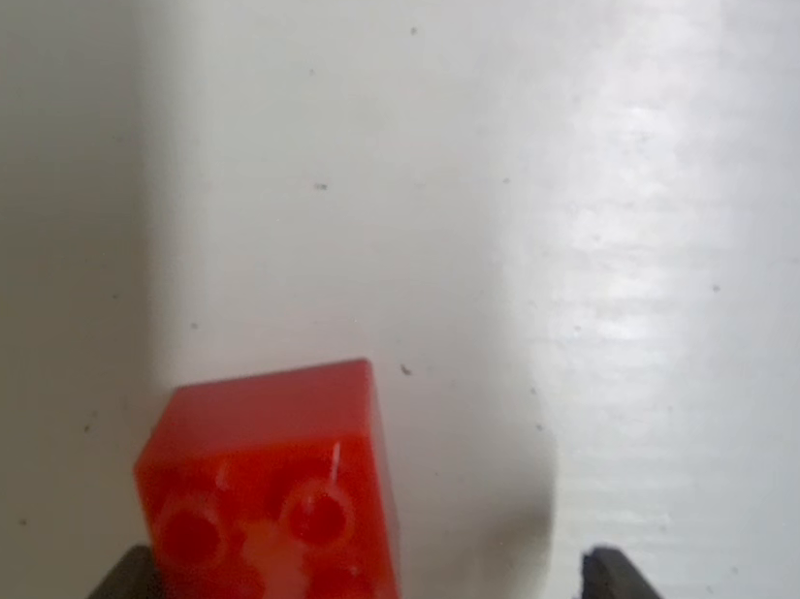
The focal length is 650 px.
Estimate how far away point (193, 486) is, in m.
0.083
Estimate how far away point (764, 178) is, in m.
0.093
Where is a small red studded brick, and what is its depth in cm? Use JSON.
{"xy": [270, 519], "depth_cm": 8.4}
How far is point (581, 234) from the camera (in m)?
0.095
